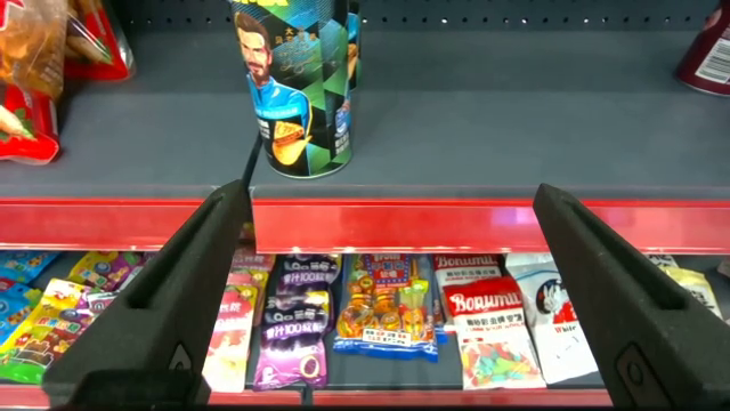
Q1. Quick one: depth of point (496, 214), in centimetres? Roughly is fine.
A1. 26

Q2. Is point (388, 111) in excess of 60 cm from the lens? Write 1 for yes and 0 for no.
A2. 0

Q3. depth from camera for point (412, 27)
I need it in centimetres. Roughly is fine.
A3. 47

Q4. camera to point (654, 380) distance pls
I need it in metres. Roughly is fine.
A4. 0.07

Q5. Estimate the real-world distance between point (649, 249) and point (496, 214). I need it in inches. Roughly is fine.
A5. 5

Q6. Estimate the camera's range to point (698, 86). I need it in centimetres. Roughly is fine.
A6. 37

